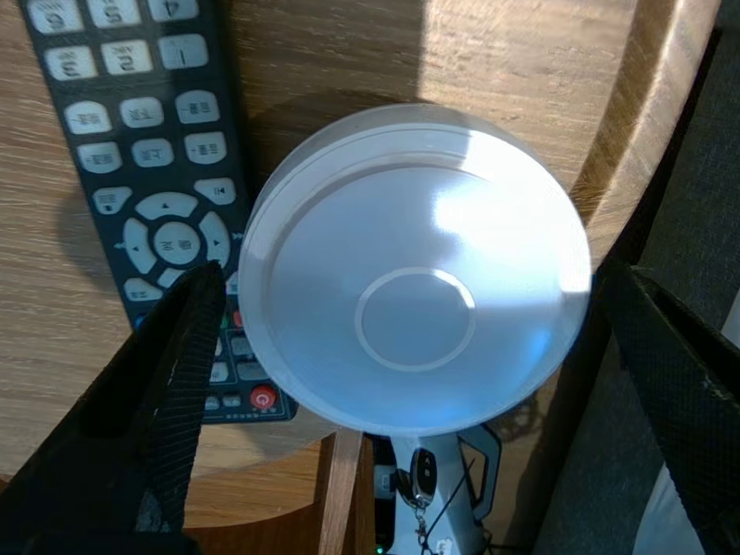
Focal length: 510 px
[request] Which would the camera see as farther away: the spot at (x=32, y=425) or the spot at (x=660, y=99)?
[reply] the spot at (x=32, y=425)
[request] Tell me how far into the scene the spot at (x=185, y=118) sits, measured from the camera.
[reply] about 12.9 cm
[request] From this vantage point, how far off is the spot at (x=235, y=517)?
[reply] about 37.0 cm
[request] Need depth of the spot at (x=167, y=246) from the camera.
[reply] about 14.5 cm
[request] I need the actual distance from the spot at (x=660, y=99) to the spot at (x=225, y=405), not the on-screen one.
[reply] about 16.2 cm
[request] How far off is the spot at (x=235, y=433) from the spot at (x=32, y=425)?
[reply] about 8.3 cm
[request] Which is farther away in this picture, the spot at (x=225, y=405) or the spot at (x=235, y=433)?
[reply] the spot at (x=235, y=433)
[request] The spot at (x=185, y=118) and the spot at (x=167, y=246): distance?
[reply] about 3.8 cm
